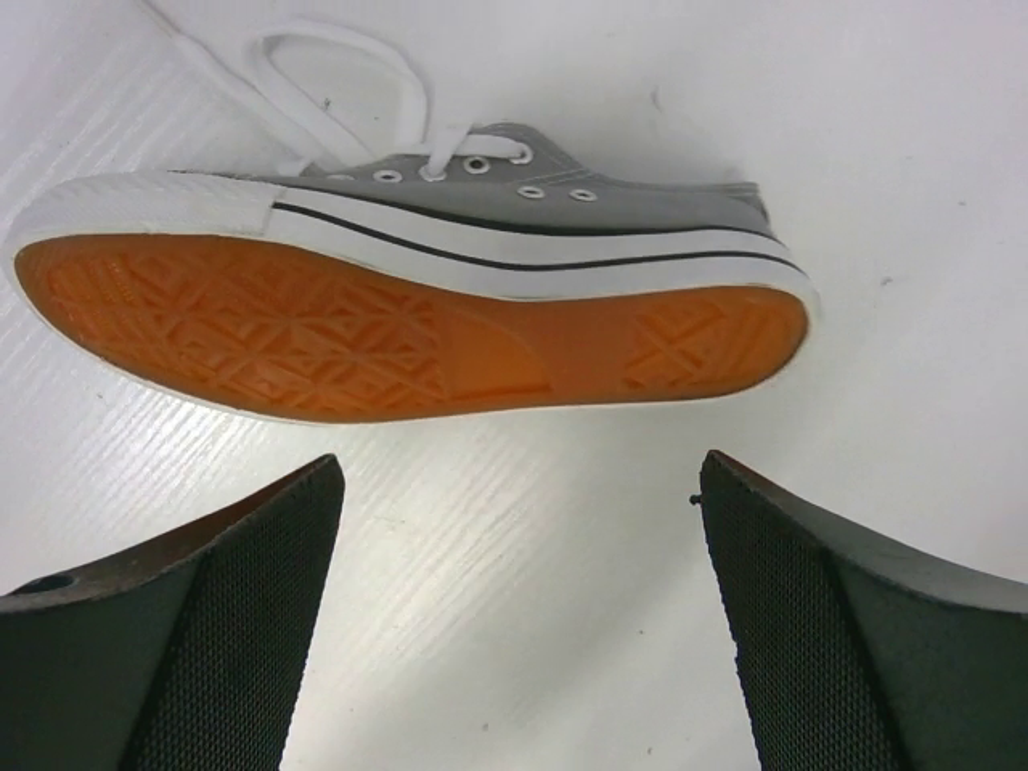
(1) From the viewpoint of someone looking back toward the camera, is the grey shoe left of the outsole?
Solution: yes
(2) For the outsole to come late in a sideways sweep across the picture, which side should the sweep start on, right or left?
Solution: right
